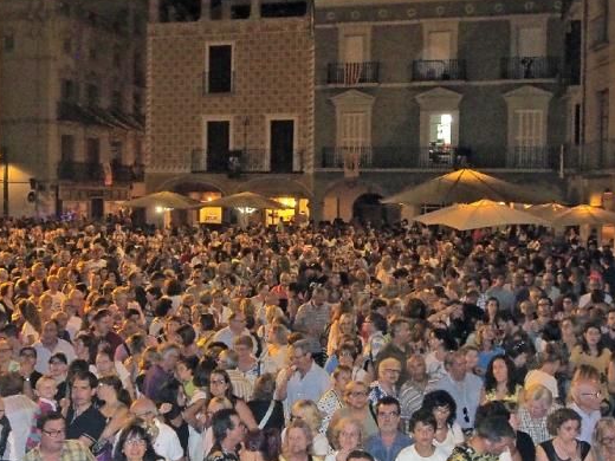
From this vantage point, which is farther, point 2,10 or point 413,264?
point 2,10

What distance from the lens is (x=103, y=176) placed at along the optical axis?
4238 centimetres

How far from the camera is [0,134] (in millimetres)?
40212

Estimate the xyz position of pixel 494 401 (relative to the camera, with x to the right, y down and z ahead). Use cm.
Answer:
(136, 124, 721)

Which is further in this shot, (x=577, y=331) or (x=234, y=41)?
(x=234, y=41)

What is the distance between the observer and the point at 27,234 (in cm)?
2262

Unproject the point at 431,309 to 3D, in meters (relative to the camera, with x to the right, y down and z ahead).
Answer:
(1.39, 0.89, 11.16)

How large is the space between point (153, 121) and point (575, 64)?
15.6 meters

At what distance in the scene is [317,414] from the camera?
636cm

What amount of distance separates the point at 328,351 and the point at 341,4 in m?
25.5

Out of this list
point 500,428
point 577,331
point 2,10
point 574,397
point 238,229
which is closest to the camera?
point 500,428

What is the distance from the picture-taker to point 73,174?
1588 inches

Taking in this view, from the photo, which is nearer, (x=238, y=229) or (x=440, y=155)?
(x=238, y=229)

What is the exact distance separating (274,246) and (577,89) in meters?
13.3

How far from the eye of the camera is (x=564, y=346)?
9158mm

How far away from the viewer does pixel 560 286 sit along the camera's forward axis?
13.2m

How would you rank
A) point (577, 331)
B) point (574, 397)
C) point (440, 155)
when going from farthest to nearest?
point (440, 155) > point (577, 331) > point (574, 397)

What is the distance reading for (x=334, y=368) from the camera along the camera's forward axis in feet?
28.5

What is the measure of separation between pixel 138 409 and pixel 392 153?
27.8 m

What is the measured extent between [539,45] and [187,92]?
12.8 metres

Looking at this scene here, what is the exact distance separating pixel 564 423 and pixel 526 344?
321 centimetres

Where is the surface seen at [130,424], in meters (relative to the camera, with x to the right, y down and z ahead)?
(-1.08, 1.19, 6.01)

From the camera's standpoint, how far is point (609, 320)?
954 cm
